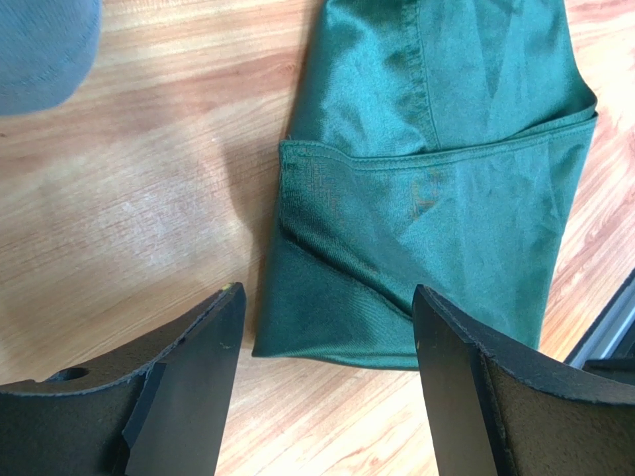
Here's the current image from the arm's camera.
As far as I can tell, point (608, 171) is 384 millimeters from the camera.
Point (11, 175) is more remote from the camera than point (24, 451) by 79 millimeters.
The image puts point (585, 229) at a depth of 359 millimeters.
